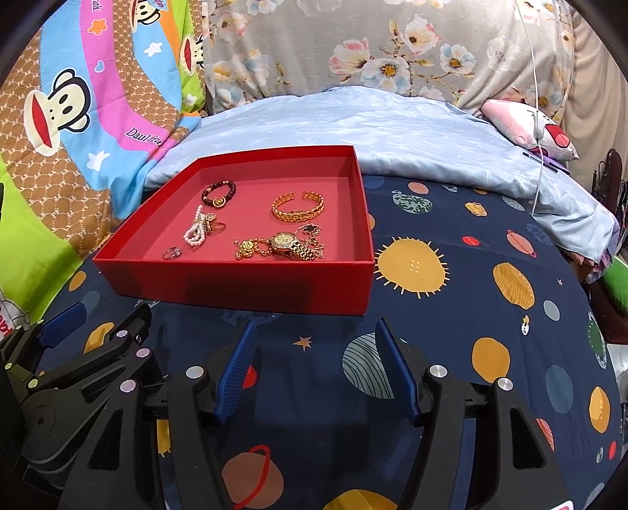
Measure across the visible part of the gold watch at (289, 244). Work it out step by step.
Physical size: about 4.0 cm
Edge pixels: (270, 238), (314, 253)
Apparent size = sqrt((314 - 270)^2 + (253 - 238)^2) = 46 px
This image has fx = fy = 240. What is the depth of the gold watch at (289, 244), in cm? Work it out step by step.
Distance = focal length * physical size / apparent size = 240 * 4.0 / 46 = 20.9 cm
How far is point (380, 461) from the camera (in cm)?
9.2
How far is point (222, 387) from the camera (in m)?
0.07
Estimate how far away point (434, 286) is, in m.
0.18
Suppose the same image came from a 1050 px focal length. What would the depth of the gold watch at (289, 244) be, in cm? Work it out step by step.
Distance = focal length * physical size / apparent size = 1050 * 4.0 / 46 = 91.3 cm
